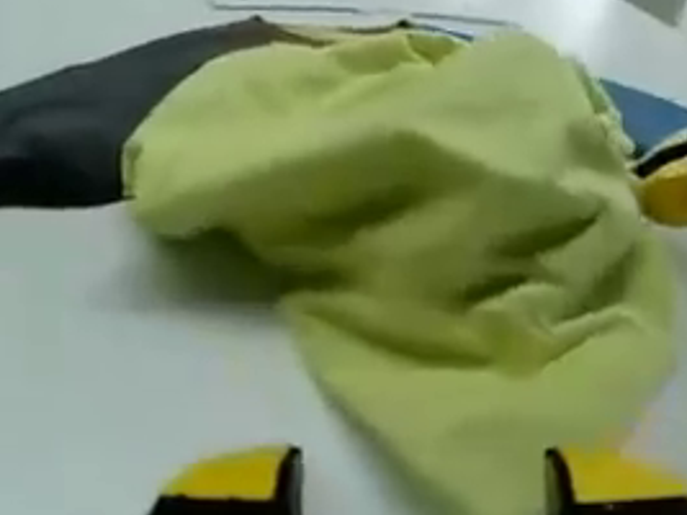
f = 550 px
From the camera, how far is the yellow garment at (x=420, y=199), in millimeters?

166 millimeters, roughly.

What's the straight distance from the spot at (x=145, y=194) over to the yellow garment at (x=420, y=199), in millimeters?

About 92 millimeters apart.

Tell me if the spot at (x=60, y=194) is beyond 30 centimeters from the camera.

no

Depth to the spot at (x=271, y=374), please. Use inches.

It's roughly 6.1 inches from the lens.

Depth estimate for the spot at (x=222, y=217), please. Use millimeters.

Close to 169 millimeters.

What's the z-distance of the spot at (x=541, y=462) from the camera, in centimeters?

Roughly 13.8 centimeters from the viewpoint.

